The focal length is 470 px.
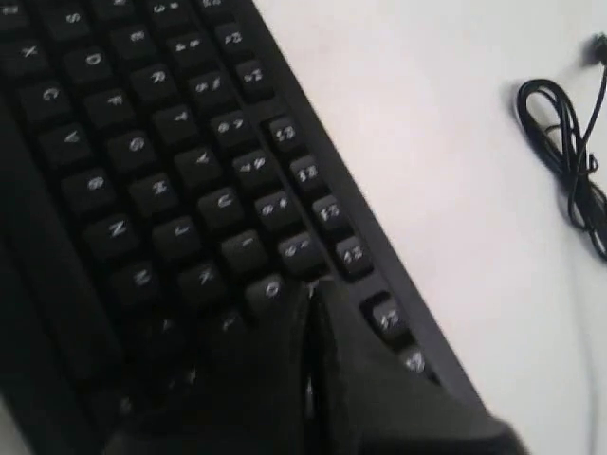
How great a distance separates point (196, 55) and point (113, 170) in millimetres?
58

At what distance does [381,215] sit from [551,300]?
0.098 metres

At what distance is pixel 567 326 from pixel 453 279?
66 mm

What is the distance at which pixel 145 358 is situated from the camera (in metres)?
0.153

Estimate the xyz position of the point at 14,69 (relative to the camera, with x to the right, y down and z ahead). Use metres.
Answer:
(-0.103, -0.049, 0.168)

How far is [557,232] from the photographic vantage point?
9.78 inches

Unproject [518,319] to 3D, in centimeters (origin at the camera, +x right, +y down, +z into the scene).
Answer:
(10.3, 5.4, 22.5)

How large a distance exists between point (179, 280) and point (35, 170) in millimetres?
61

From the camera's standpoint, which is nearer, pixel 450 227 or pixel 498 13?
pixel 450 227

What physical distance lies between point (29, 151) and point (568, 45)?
30.6 cm

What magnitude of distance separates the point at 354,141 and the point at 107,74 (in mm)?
111

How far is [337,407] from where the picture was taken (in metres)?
0.062

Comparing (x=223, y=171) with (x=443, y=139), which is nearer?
(x=223, y=171)

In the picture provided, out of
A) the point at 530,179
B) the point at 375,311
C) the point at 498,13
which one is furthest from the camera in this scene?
the point at 498,13

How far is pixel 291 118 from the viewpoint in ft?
0.641

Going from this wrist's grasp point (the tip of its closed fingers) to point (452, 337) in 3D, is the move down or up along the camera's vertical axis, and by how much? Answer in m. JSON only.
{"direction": "down", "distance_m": 0.025}

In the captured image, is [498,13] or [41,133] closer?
[41,133]

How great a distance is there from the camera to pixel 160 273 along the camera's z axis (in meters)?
0.162

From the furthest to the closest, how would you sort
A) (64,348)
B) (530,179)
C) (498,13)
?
(498,13), (530,179), (64,348)

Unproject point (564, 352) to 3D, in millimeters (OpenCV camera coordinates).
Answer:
(127, 70, 228)

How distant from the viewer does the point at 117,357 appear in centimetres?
15.1

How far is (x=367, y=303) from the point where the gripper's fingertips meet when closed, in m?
0.064

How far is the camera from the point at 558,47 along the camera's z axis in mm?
293

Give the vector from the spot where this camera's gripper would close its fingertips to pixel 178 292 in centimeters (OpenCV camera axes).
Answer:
(-4.4, -0.5, 4.1)

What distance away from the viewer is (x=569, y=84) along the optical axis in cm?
28.6

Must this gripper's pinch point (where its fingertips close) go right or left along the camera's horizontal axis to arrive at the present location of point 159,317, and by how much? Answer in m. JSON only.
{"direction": "left", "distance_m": 0.049}

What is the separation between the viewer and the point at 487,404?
0.682ft
